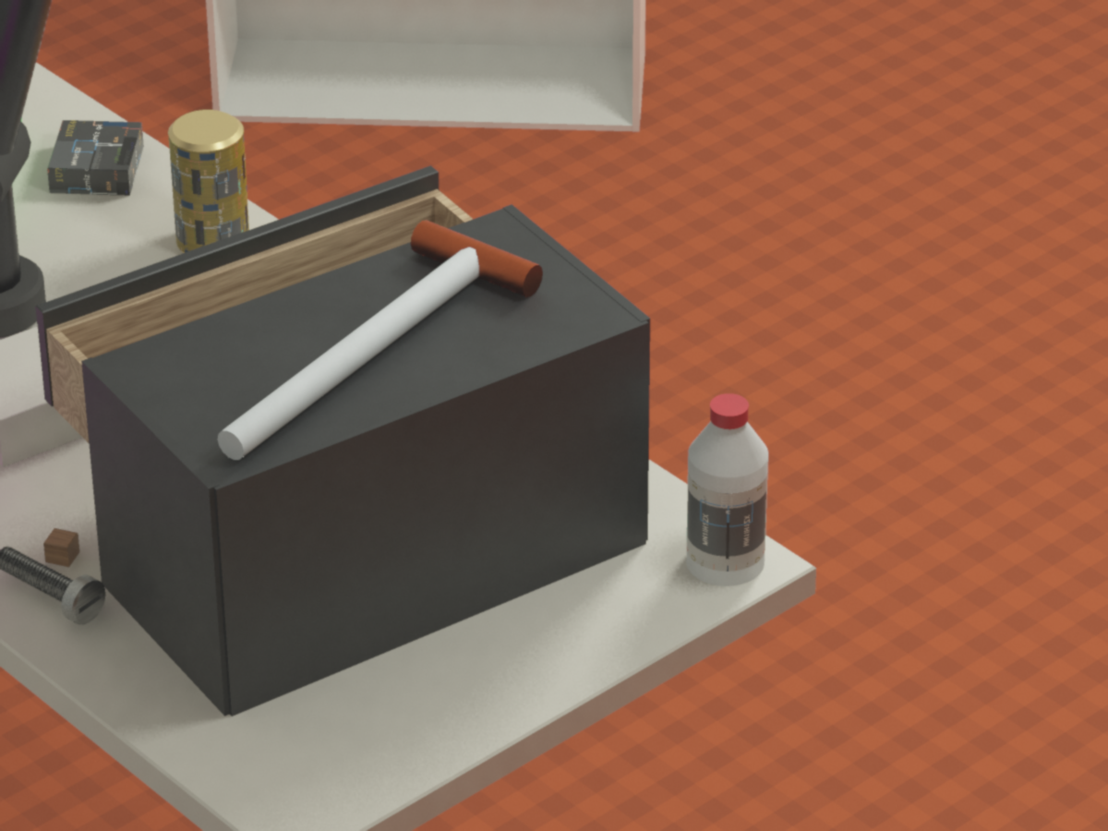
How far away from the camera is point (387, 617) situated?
10.192 feet

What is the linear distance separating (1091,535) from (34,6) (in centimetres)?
168.9

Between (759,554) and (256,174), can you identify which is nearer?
(759,554)

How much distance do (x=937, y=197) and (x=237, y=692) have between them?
224.0 centimetres

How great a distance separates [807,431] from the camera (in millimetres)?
4706

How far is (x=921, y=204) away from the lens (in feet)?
16.74

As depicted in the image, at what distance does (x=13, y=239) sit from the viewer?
3.46 meters

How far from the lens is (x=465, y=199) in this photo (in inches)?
201.42

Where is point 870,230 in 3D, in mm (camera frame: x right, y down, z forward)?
(398, -233, 5054)

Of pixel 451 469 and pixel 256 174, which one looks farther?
pixel 256 174

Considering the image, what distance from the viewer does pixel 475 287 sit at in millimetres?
3149

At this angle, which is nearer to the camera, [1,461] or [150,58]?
[1,461]

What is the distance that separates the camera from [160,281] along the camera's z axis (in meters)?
3.20

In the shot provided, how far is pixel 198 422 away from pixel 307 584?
0.15 metres

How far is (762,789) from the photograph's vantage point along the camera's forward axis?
419.3cm

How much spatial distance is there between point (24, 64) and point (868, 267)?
6.086 feet

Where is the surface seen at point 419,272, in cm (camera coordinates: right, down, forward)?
(-10.6, -11.2, 316.6)
